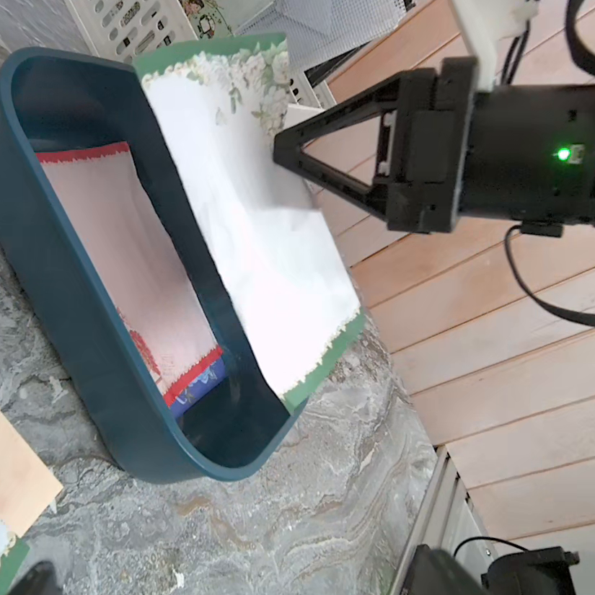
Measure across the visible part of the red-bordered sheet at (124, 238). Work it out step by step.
Physical size ≈ 17.4 cm
Edge pixels: (82, 150), (198, 393)
Apparent size = √((198 - 82)² + (393 - 150)²) = 269 px
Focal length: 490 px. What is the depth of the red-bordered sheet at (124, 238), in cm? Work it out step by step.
Depth = focal length × physical size / apparent size = 490 × 17.4 / 269 = 31.7 cm
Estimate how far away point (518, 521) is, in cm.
67.2
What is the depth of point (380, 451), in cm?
53.5
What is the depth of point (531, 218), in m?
0.214
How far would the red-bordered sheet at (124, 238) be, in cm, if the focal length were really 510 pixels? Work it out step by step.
Depth = focal length × physical size / apparent size = 510 × 17.4 / 269 = 33.0 cm
